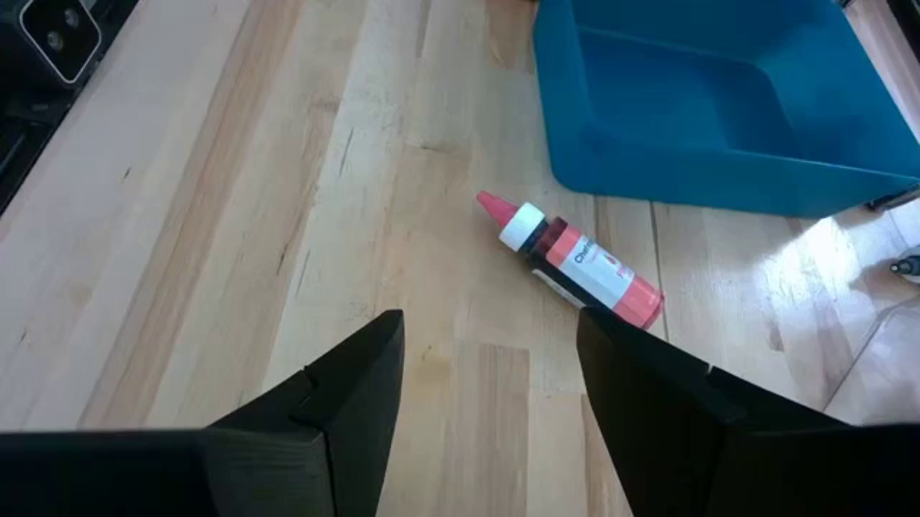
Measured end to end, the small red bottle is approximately 11.9 centimeters.
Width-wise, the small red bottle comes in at 3.2 centimeters.
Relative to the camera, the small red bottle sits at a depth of 25.2 centimeters.
